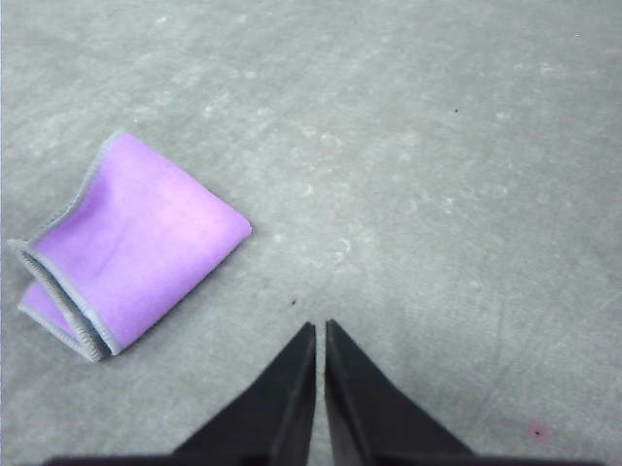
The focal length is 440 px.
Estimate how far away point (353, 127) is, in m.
0.400
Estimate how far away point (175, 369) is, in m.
0.270
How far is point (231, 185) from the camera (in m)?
0.365
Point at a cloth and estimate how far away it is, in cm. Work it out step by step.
Position in the image: (141, 233)
Edges: (43, 325), (189, 176)
Apparent size = √((189 - 43)² + (325 - 176)²) = 209 px
Real size ≈ 14.0 cm
Distance from the camera = focal length × real size / apparent size = 440 × 14.0 / 209 = 29.5 cm
